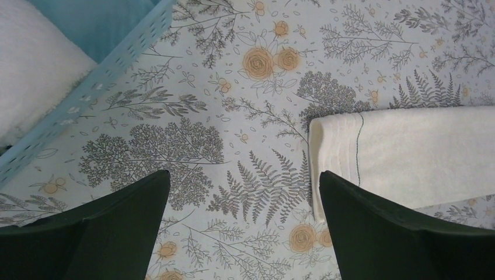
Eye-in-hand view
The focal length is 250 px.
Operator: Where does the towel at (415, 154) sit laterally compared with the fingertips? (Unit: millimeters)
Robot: Right 260 mm.
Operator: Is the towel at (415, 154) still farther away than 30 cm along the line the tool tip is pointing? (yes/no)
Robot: No.
